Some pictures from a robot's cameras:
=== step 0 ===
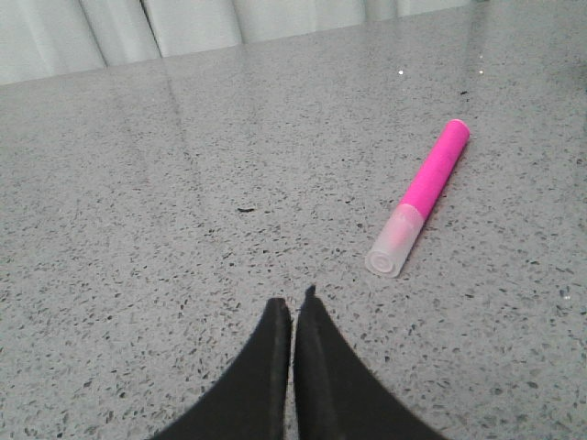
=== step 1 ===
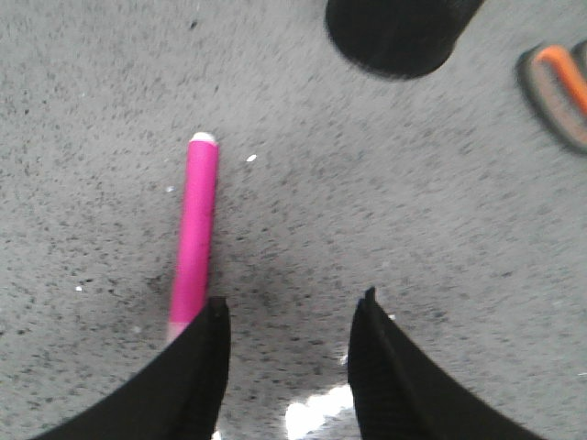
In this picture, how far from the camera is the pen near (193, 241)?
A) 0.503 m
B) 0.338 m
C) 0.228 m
C)

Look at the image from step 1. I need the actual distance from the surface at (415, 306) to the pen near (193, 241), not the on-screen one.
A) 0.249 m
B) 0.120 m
B)

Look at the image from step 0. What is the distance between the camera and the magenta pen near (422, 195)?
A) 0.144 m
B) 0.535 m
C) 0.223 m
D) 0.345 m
C)

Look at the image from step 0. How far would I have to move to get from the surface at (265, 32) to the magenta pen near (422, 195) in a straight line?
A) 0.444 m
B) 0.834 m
A)

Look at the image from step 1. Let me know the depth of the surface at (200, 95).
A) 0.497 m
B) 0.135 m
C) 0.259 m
C)

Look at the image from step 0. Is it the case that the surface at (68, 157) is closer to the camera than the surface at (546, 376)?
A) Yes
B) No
B)

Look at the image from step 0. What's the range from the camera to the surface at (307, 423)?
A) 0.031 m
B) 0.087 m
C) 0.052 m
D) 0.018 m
B)

